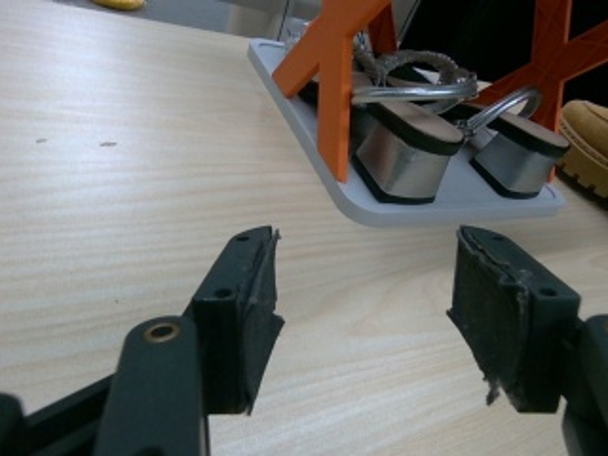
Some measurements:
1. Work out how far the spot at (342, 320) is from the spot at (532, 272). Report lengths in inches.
~5.4 inches
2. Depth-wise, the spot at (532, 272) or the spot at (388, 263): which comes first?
The spot at (532, 272), I think.
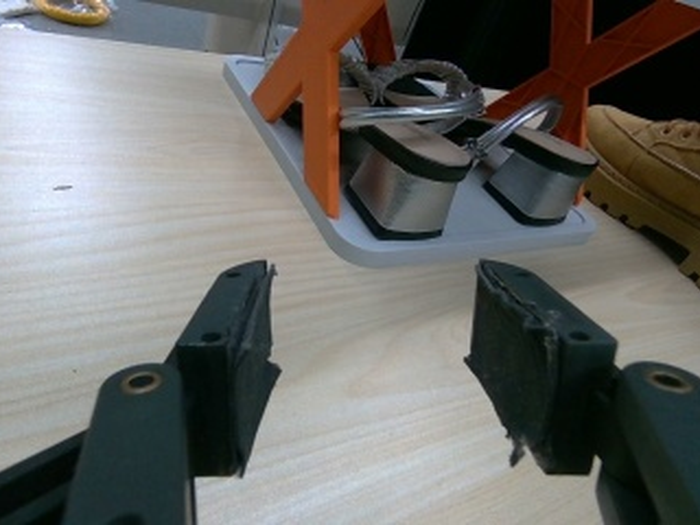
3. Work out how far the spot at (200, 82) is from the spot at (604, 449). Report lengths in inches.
~15.2 inches
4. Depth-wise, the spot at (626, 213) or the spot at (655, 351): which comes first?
The spot at (655, 351), I think.
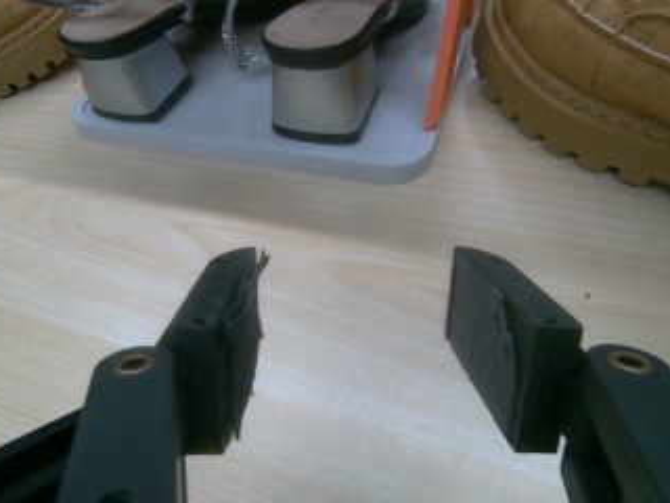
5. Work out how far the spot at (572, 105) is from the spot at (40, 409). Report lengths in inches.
~10.5 inches
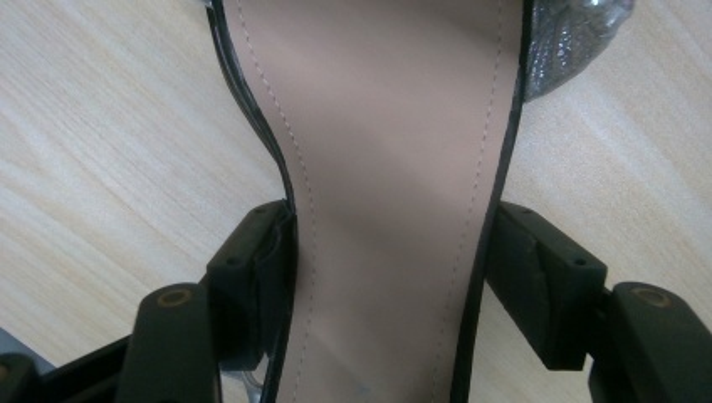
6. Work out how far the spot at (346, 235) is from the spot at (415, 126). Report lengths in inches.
~1.1 inches
